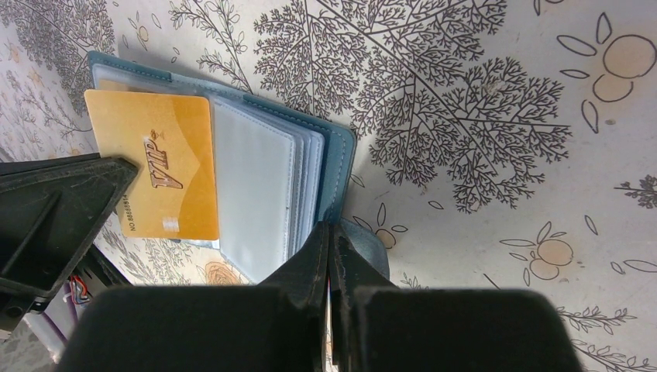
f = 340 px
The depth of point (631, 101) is 86 mm.
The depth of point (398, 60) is 113 mm.
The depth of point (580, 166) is 97 mm.
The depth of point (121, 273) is 328 mm.
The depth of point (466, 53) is 101 mm.
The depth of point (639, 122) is 87 mm.
